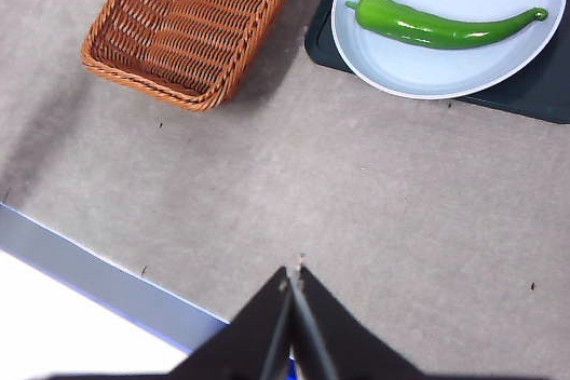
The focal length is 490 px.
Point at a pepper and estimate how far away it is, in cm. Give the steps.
Pixel: (409, 25)
Edges: (355, 17), (519, 30)
Size in pixels = sqrt((519 - 355)^2 + (30 - 17)^2) = 165 px
True size: about 14.2 cm
Depth = focal length * true size / size in pixels = 490 * 14.2 / 165 = 42.2 cm
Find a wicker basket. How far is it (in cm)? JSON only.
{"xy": [179, 43], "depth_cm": 54.8}
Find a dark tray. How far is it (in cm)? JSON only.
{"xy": [558, 89], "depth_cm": 40.7}
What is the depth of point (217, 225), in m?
0.476
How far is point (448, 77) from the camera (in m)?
0.439
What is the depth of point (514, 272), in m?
0.377
